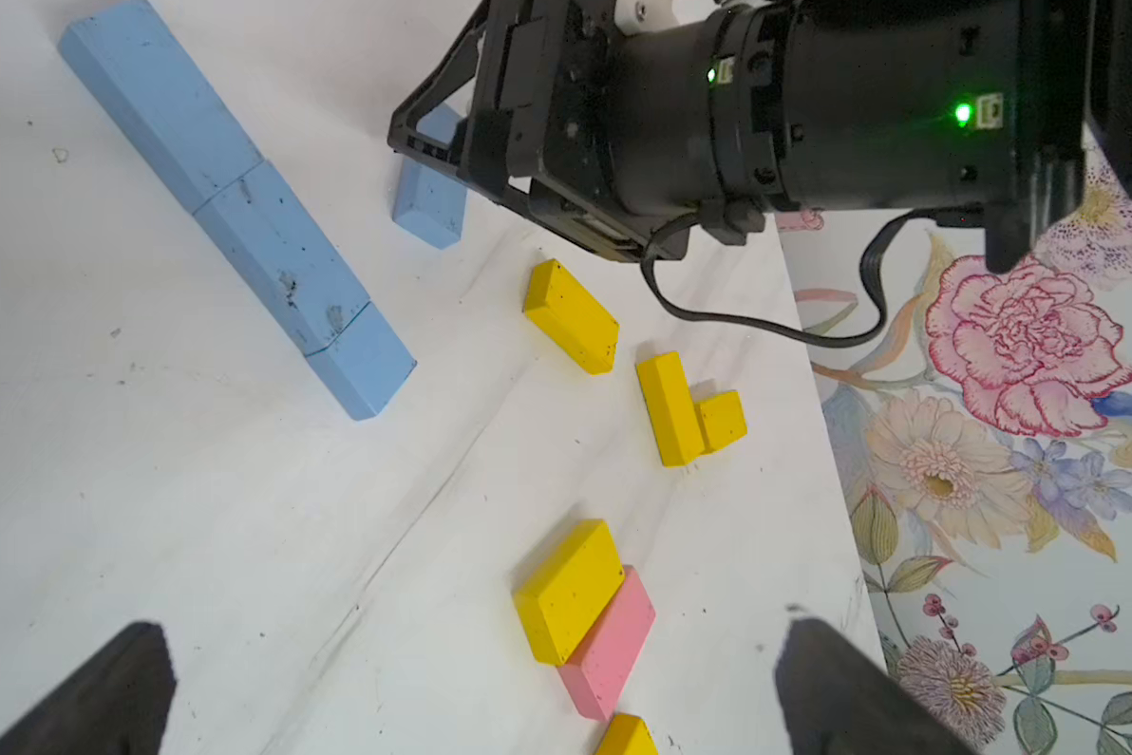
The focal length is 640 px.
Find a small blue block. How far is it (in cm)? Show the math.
Position in the image: (364, 366)
Opposite edges: (332, 392), (398, 339)
Span in the image = sqrt((398 - 332)^2 + (392 - 339)^2) = 85 px
Physical span ≈ 3.1 cm
Depth = focal length * physical span / span in the image = 640 * 3.1 / 85 = 23.3 cm
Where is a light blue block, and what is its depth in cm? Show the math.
Position in the image: (136, 68)
Opposite edges: (119, 128), (198, 68)
Span in the image = sqrt((198 - 119)^2 + (128 - 68)^2) = 99 px
Physical span ≈ 3.0 cm
Depth = focal length * physical span / span in the image = 640 * 3.0 / 99 = 19.4 cm
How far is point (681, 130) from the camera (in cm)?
17.1
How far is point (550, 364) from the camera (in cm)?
33.2
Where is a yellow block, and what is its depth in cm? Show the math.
Position in the image: (566, 594)
Opposite edges: (529, 639), (612, 539)
Span in the image = sqrt((612 - 529)^2 + (639 - 539)^2) = 130 px
Physical span ≈ 6.1 cm
Depth = focal length * physical span / span in the image = 640 * 6.1 / 130 = 30.0 cm
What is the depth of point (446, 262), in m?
0.30
